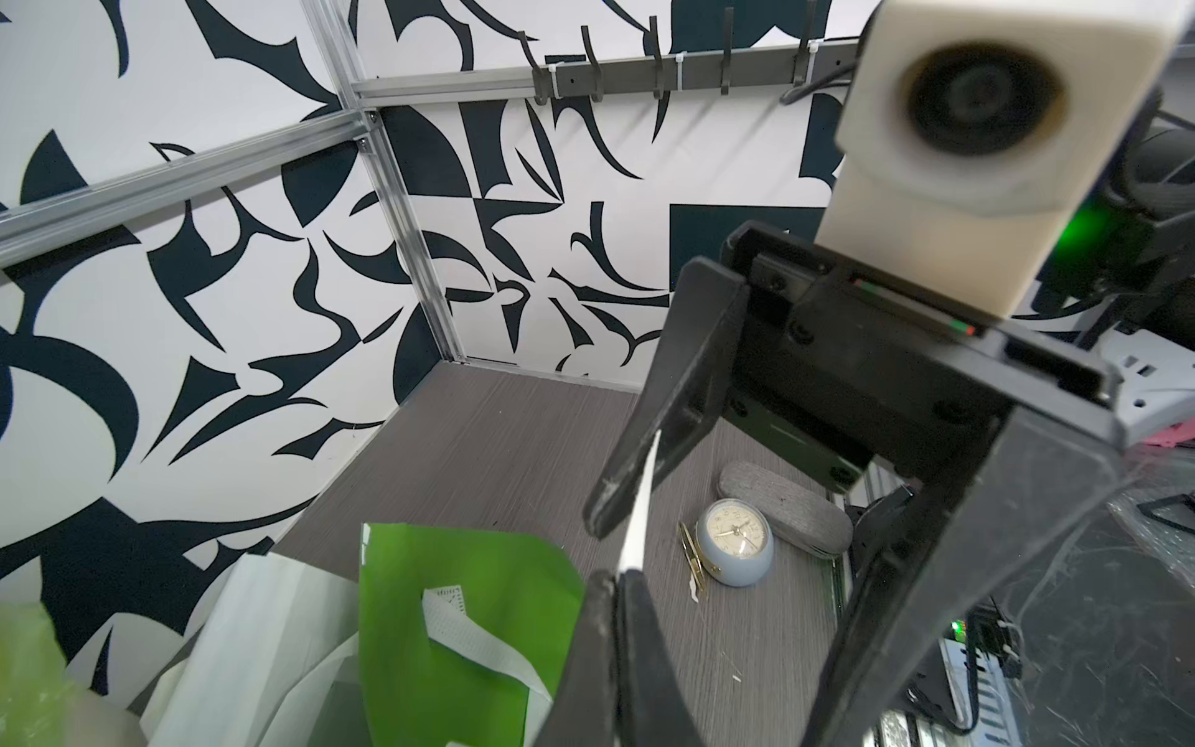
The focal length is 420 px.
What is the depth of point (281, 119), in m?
0.556
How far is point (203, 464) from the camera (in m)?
0.518
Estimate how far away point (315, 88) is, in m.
0.596
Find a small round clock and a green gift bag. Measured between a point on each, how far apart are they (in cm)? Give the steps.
Small round clock: pixel (736, 540), depth ≈ 47.2 cm
Green gift bag: pixel (437, 701), depth ≈ 23.8 cm
Offset in the image plane ≈ 24.2 cm
Depth offset = 47.2 - 23.8 = 23.4 cm
Straight-line distance = √(offset in the image plane² + depth offset²) = √(24.2² + 23.4²) = 33.7 cm
